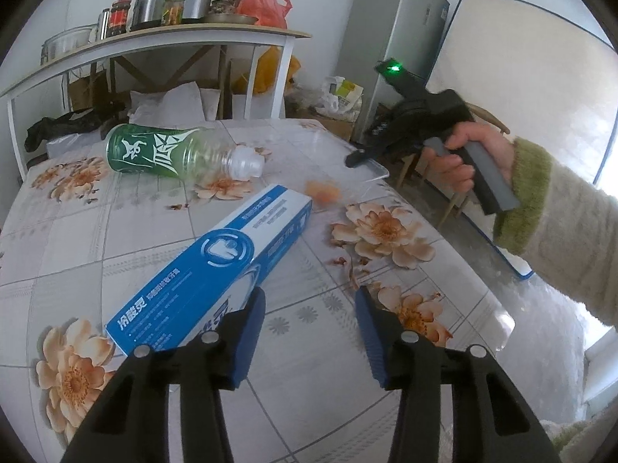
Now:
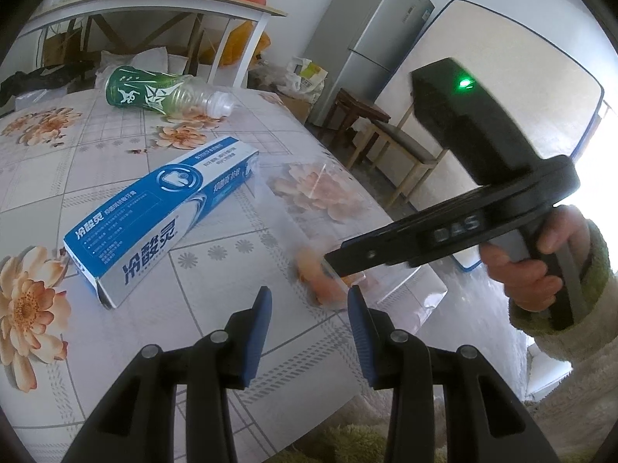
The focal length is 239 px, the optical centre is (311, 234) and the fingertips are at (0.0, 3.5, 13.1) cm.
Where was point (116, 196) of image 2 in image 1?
[158, 275]
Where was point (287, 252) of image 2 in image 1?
[354, 314]
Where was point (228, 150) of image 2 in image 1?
[277, 204]
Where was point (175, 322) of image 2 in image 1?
[238, 405]
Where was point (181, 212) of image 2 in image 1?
[233, 290]
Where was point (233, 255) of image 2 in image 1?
[296, 327]
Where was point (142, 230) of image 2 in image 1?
[193, 319]
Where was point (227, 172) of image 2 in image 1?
[280, 234]
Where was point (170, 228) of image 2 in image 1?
[224, 308]
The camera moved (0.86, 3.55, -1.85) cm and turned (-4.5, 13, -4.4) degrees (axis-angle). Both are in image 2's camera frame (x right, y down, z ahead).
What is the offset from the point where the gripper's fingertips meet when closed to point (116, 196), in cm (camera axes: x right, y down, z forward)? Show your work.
Same point in image 1: (158, 275)
Lens distortion: too large to triangulate
Depth by eye ≈ 12.3 cm
Right of the camera ≈ -13.5 cm
Down from the camera ≈ -2.6 cm
From the fingertips = (right, down, depth) − fingertips = (-13.5, -2.6, 12.3) − (0.0, 3.5, 13.1) = (-13.5, -6.1, -0.8) cm
If I closed now, would that point be between the fingertips? no
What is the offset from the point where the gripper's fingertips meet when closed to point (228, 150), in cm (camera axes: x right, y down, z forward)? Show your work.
Same point in image 1: (277, 204)
Lens distortion: too large to triangulate
Depth by eye ≈ 21.4 cm
Right of the camera ≈ -8.1 cm
Down from the camera ≈ -8.2 cm
From the fingertips = (right, down, depth) − fingertips = (-8.1, -8.2, 21.4) − (0.0, 3.5, 13.1) = (-8.1, -11.7, 8.3) cm
If I closed now, would that point be between the fingertips? no
